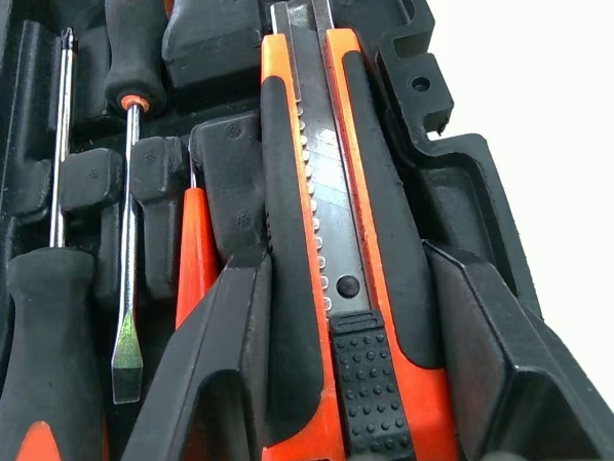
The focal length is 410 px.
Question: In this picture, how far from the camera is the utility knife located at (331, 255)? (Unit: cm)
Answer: 10.0 centimetres.

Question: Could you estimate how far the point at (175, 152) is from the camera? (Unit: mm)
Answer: 118 millimetres.

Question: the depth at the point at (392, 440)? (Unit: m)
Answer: 0.077 metres.

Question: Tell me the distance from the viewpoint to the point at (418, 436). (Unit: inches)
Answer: 3.1 inches.

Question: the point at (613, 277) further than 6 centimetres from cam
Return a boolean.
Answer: True

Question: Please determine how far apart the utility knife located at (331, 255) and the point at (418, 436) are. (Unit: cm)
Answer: 4.4 centimetres.

